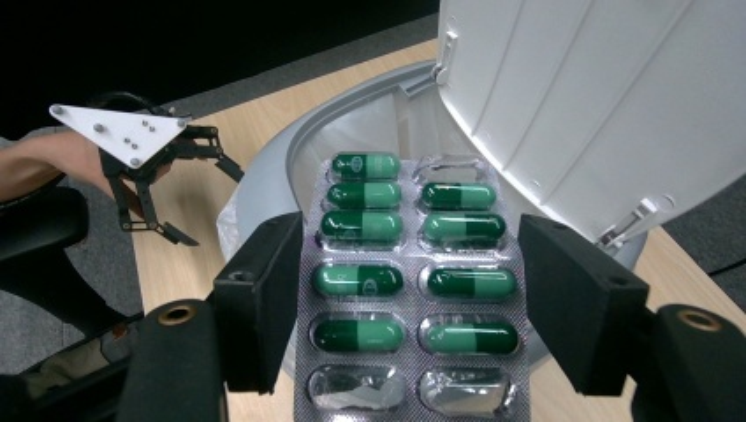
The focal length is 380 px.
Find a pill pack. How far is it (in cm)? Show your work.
Pixel: (412, 327)
Opposite edges: (299, 286), (523, 286)
Size in pixels = 523 - 299 = 224 px
Real size ≈ 4.9 cm
Distance from the camera = focal length · real size / size in pixels = 380 · 4.9 / 224 = 8.3 cm
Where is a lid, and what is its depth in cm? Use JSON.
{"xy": [592, 88], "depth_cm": 17.0}
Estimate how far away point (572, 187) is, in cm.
20.3
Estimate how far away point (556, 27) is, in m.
0.172
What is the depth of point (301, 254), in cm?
9.0
